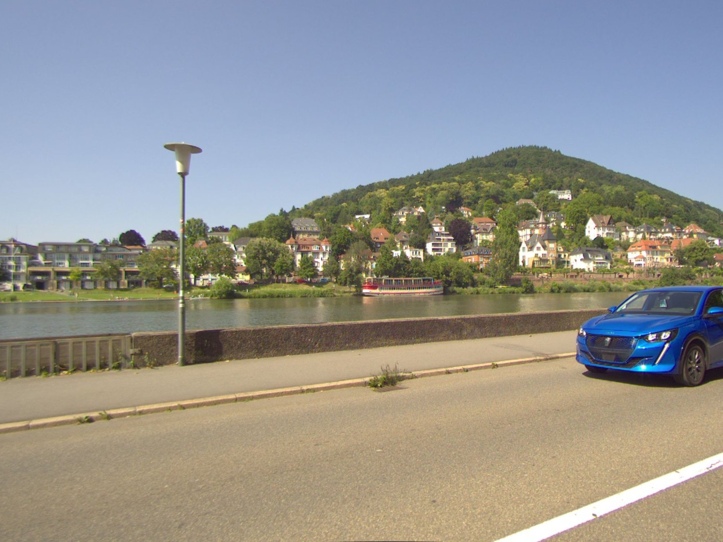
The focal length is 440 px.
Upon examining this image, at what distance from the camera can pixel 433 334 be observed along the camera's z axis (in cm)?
1117

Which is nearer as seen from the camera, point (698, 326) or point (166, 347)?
point (698, 326)

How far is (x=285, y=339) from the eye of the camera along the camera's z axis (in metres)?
9.46

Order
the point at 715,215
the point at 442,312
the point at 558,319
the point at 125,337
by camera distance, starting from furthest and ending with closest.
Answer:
the point at 715,215 > the point at 558,319 > the point at 442,312 > the point at 125,337

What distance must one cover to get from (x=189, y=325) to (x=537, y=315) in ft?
31.0

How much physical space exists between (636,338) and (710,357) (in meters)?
1.03

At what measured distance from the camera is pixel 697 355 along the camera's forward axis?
6.45 m

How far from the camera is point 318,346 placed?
976 cm

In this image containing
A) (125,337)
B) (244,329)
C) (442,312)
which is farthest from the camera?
(442,312)

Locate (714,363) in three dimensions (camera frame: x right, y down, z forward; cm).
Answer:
(549, 138, 656)

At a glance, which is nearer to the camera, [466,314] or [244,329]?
[244,329]

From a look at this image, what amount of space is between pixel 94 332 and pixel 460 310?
8.09m

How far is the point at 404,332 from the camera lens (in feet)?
35.5

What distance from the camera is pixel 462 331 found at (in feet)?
38.2

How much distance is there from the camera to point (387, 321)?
10.6 meters

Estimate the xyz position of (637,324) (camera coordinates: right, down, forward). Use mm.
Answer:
(4612, 862, 7131)

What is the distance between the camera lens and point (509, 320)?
40.7 feet

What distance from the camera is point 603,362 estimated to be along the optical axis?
302 inches

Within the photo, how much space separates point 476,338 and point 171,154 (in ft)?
25.2

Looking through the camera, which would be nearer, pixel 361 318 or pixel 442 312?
pixel 361 318

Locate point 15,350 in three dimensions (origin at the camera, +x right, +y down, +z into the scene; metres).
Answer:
(-5.63, 1.26, 7.66)

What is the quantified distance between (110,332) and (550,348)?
857 cm

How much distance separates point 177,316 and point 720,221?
21.2 m
